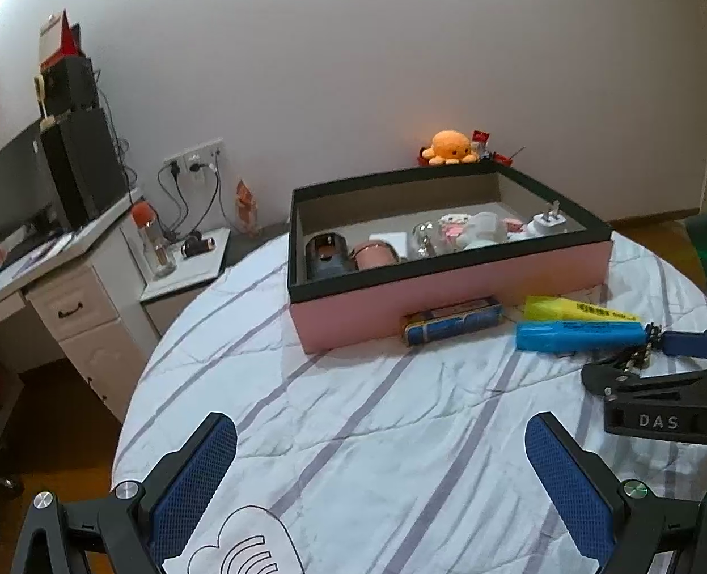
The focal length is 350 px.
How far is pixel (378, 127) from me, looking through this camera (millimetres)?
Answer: 1263 millimetres.
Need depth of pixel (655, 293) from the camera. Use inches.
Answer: 9.4 inches.
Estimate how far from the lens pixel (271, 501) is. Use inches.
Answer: 6.2 inches.
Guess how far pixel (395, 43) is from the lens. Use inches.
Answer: 43.0 inches.
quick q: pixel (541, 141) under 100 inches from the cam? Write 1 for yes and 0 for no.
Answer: 1
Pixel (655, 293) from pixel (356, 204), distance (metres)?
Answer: 0.357 metres.
